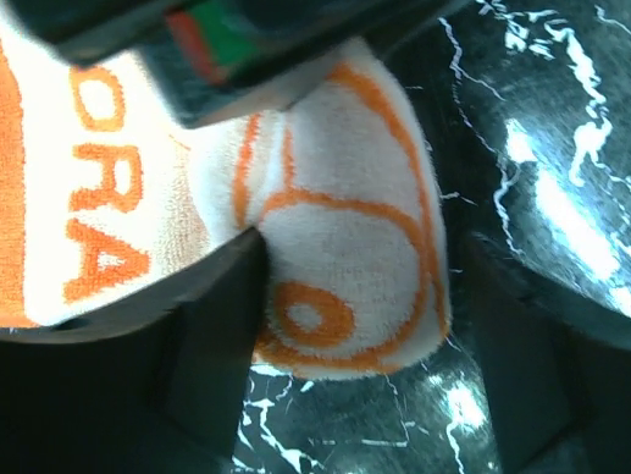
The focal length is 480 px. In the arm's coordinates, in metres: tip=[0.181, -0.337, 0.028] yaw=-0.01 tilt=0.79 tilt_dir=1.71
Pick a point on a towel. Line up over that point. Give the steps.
Towel: pixel (106, 198)
Going straight down, the gripper lands at: (366, 247)
Offset right in the picture: about -0.087 m
Offset up in the picture: about 0.013 m
Picture right, in the arm's axes = (cos(yaw), sin(yaw)) = (cos(-0.01), sin(-0.01)) = (1.000, -0.010)
Picture up, in the arm's axes = (-sin(yaw), cos(yaw)) = (0.010, 1.000)
Move = offset right * picture right + offset up * picture up = -0.087 * (1.000, -0.010) + 0.013 * (0.010, 1.000) = (-0.087, 0.014) m
New position = tip + move = (0.181, -0.337) + (-0.087, 0.014) = (0.094, -0.323) m
Length of the move = sqrt((-0.087)^2 + 0.014^2) = 0.088 m
Lined up to begin with (within 0.02 m)? 0.088 >= 0.02, so no
